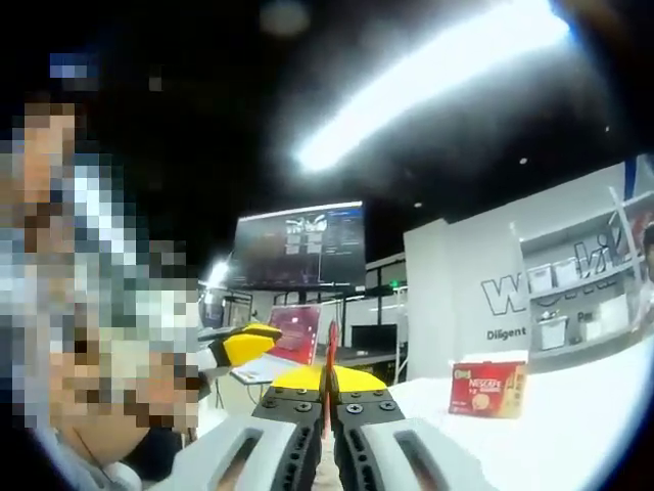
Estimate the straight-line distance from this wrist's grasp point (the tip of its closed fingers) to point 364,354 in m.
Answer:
2.666

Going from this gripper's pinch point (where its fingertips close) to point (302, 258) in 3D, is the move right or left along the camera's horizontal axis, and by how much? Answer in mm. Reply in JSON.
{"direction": "left", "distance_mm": 109}

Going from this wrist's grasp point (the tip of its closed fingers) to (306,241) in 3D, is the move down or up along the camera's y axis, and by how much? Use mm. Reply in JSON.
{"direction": "up", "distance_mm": 145}

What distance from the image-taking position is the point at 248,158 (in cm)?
206.4

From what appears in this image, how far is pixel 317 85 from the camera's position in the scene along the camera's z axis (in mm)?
1316

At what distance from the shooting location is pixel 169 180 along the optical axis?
2206 mm

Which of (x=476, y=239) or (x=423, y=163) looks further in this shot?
(x=476, y=239)

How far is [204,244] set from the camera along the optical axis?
3.862 meters

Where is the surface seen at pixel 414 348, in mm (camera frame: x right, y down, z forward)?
(1153, 1119, 2602)

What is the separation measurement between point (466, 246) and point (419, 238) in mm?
721

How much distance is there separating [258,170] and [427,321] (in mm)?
2823

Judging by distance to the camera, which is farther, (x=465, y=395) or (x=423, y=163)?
(x=423, y=163)

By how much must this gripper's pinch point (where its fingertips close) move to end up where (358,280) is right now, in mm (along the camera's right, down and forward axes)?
(91, -1, 614)

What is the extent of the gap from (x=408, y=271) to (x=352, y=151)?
1862 mm

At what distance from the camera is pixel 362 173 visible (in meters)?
2.258

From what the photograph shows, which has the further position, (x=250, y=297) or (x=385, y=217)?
(x=250, y=297)

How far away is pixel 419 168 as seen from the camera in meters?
2.072

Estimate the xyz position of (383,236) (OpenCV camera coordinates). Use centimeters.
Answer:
(89.9, -45.8, 343.5)

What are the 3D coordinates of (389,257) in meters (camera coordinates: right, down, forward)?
(1.184, -0.148, 4.074)

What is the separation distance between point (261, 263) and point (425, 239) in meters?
2.650

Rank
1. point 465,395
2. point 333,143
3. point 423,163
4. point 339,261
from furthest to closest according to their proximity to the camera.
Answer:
point 423,163 → point 333,143 → point 339,261 → point 465,395

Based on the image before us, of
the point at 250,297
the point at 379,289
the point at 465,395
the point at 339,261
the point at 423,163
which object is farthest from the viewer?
the point at 250,297

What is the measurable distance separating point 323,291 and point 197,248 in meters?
4.225

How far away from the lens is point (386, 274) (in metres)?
4.149

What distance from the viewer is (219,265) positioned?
465.5cm

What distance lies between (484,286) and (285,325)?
8.455 ft

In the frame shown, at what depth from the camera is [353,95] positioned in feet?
4.566
